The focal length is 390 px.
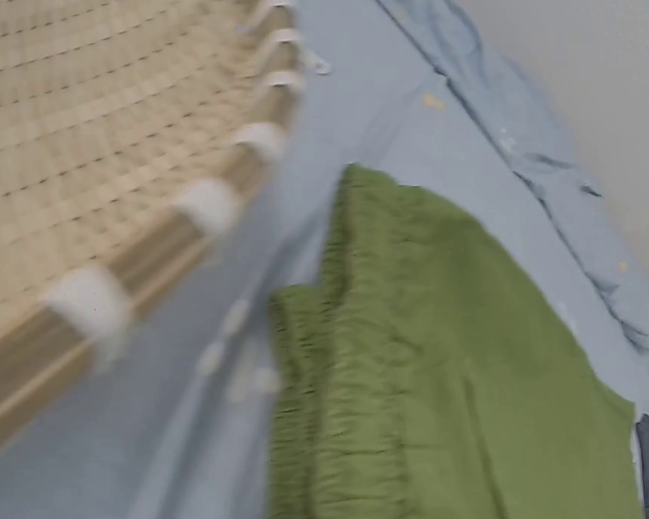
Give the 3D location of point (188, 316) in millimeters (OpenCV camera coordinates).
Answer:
(-47, 18, 137)

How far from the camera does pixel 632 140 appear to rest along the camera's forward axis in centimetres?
129.9

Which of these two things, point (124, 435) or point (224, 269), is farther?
point (224, 269)

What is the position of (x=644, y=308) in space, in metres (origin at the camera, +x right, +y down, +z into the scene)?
(0.695, 0.067, 0.681)

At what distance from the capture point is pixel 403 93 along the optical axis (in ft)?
1.268

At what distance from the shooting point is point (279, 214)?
191mm

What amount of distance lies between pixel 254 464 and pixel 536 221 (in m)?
0.526

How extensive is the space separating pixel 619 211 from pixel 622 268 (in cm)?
112.2

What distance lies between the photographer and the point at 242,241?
169mm

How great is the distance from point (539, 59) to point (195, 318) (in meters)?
1.630

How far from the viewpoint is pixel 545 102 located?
714 mm

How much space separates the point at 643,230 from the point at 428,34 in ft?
5.231

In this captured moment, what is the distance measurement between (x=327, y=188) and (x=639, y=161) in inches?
67.91

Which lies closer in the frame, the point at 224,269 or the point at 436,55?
the point at 224,269

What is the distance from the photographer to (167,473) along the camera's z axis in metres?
0.105

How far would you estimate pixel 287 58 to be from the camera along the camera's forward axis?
0.112 metres

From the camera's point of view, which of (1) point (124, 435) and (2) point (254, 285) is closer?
(1) point (124, 435)

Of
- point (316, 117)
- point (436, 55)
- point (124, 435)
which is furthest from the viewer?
point (436, 55)

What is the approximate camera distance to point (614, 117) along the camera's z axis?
1291mm

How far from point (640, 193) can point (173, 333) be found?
1912 millimetres

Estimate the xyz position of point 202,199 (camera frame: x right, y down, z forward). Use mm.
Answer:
(-21, -11, 70)

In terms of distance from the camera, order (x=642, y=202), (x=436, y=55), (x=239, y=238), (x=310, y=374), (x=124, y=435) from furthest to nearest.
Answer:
1. (x=642, y=202)
2. (x=436, y=55)
3. (x=239, y=238)
4. (x=310, y=374)
5. (x=124, y=435)

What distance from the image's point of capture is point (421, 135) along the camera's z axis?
0.363 metres
